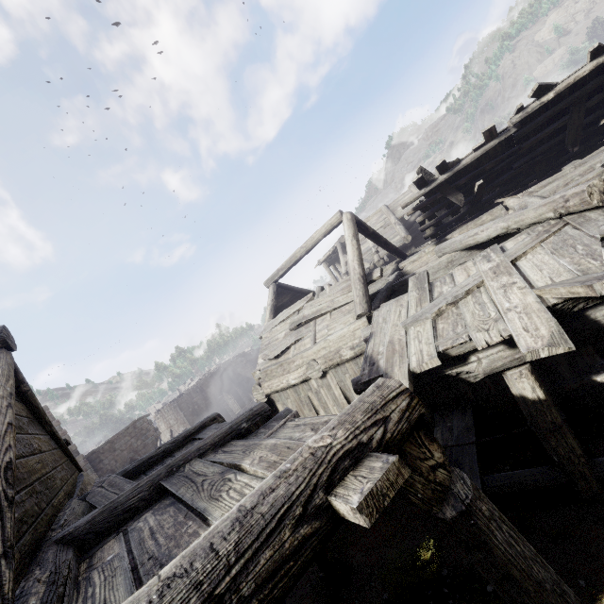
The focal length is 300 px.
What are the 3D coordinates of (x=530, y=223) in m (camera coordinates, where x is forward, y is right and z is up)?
(6.00, 4.54, 1.56)

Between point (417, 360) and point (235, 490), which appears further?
point (417, 360)

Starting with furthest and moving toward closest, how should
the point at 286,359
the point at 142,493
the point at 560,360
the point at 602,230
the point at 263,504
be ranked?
the point at 286,359, the point at 560,360, the point at 602,230, the point at 142,493, the point at 263,504

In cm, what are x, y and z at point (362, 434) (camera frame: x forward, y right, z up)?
(190, 38, -83)

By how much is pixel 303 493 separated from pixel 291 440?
1.03 m

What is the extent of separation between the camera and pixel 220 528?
1432mm

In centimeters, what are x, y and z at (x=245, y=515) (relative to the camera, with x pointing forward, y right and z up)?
(146, -27, -103)

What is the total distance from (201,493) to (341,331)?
20.5 ft

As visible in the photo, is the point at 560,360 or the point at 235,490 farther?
the point at 560,360

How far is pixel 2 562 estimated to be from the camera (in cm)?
162

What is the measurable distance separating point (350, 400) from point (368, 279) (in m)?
3.58

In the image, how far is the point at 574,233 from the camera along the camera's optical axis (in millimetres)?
4910

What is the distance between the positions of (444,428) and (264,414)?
5161 mm

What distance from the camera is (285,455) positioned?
234 centimetres

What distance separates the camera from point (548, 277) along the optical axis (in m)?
4.44

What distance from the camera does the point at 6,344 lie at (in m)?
4.54

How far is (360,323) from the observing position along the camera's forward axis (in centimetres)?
791

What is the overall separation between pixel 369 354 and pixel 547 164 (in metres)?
11.5

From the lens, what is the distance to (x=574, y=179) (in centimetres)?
845

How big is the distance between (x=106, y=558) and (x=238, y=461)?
3.58 ft

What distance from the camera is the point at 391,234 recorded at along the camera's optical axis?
2084cm

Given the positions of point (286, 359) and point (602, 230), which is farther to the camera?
point (286, 359)

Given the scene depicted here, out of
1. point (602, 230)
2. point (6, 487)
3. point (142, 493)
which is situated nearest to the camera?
point (6, 487)
